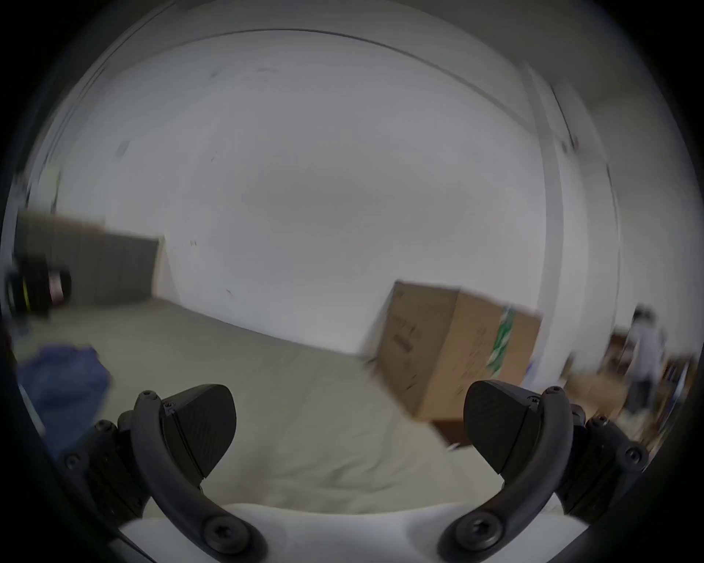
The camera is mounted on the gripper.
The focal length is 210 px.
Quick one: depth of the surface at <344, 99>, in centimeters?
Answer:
105.9 centimeters
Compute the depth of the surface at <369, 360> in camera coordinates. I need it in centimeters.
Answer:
101.7 centimeters
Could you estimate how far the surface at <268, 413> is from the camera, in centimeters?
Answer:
47.7 centimeters
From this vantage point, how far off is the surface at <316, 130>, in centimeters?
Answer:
106.2 centimeters
